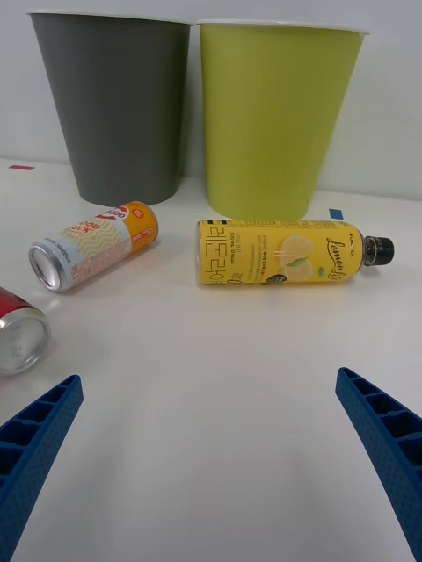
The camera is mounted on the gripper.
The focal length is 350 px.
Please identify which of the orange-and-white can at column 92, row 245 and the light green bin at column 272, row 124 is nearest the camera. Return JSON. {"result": "orange-and-white can"}
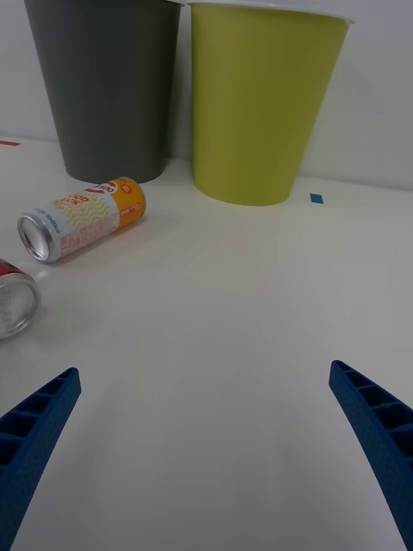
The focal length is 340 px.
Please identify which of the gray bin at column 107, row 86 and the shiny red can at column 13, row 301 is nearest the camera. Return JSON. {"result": "shiny red can"}
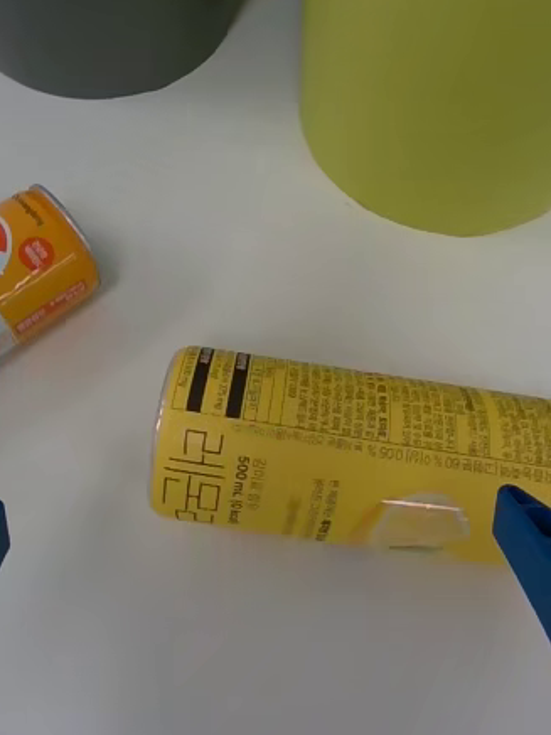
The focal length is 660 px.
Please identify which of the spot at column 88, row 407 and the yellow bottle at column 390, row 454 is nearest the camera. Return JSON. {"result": "yellow bottle at column 390, row 454"}
